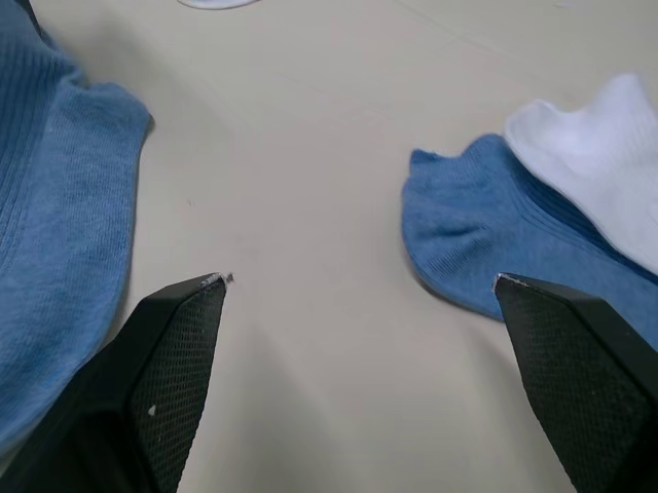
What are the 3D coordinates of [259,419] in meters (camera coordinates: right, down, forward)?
(-0.019, 0.049, 0.114)

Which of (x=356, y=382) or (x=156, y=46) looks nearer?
(x=356, y=382)

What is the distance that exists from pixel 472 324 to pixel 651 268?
0.253 ft

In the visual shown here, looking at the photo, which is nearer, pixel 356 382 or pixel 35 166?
pixel 356 382

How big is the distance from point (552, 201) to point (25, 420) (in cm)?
20.6

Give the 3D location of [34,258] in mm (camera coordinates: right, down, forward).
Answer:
(-105, 4, 143)

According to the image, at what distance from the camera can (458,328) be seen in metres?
0.14

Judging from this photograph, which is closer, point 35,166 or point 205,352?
point 205,352

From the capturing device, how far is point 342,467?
0.362ft

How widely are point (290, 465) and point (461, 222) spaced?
4.24 inches

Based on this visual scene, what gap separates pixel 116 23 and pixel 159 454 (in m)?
0.31

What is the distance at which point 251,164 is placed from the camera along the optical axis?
0.19 m

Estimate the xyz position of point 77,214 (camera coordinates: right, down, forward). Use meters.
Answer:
(-0.098, -0.013, 0.156)

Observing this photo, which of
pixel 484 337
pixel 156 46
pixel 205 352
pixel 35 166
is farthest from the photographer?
pixel 156 46

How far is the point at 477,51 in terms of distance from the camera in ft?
0.89

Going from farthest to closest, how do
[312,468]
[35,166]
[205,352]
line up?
1. [35,166]
2. [312,468]
3. [205,352]

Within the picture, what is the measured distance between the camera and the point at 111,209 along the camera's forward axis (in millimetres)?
159

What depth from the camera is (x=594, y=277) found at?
151 millimetres

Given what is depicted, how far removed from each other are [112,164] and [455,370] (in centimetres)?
16.2

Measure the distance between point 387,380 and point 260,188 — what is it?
0.326 feet

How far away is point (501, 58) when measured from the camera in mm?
267

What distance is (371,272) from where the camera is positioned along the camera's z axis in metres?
0.15

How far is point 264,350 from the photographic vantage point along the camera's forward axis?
130 millimetres
